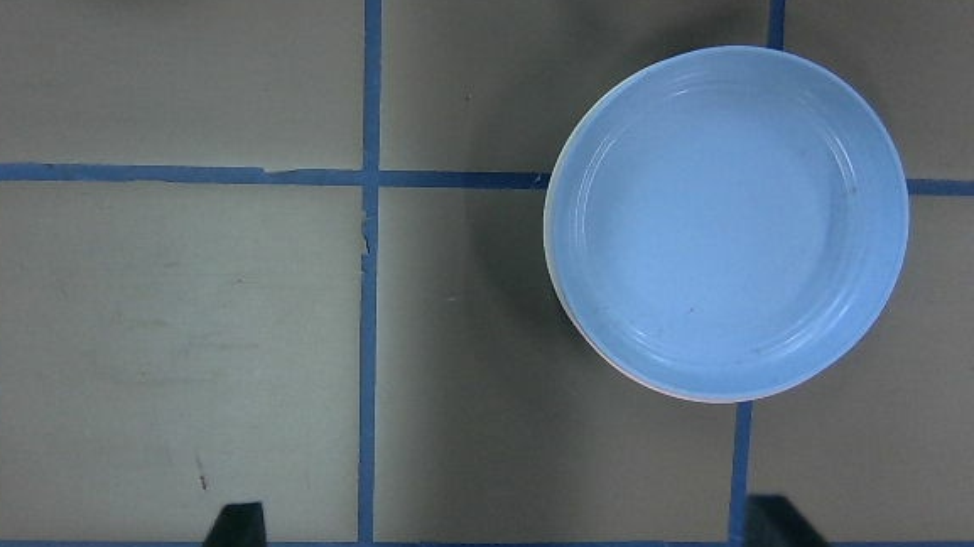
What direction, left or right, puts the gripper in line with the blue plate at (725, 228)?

Right.

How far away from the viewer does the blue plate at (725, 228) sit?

0.479 metres.

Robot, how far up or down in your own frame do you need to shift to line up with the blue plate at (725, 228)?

Up: 0.026 metres.

